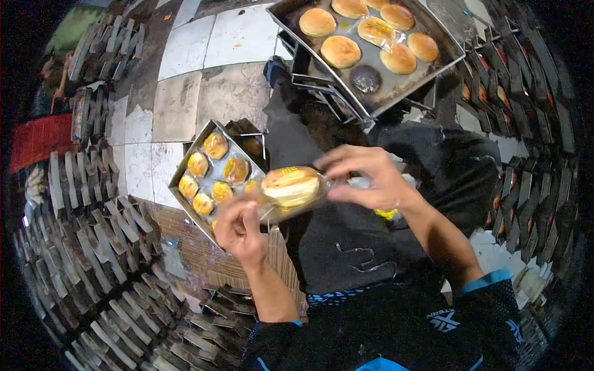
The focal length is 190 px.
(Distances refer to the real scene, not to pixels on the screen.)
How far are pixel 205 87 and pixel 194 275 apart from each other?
1.254 meters

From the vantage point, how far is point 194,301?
1305 millimetres

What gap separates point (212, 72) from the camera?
76.9 cm

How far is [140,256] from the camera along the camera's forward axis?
36.93 inches

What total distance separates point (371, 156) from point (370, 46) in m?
0.378

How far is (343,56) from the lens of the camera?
375 mm

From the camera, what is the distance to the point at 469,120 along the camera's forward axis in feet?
2.110

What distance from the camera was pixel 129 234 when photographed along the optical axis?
34.01 inches

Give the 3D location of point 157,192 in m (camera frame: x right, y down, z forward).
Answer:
(-0.966, 0.021, 1.015)

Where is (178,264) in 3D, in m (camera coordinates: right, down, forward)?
(-0.940, 0.572, 1.149)

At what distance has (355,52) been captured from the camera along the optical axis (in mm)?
370

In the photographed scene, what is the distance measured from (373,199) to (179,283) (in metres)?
1.716

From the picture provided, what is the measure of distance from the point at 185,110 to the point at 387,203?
106.9cm

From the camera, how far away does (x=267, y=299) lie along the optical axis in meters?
0.318

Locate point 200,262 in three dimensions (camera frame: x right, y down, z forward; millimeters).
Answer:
(-684, 495, 1095)

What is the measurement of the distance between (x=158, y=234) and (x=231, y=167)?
3.261 ft

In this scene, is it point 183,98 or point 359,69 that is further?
point 183,98

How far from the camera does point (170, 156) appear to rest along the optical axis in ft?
3.058

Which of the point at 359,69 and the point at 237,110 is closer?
the point at 359,69

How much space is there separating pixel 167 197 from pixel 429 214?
1310 mm
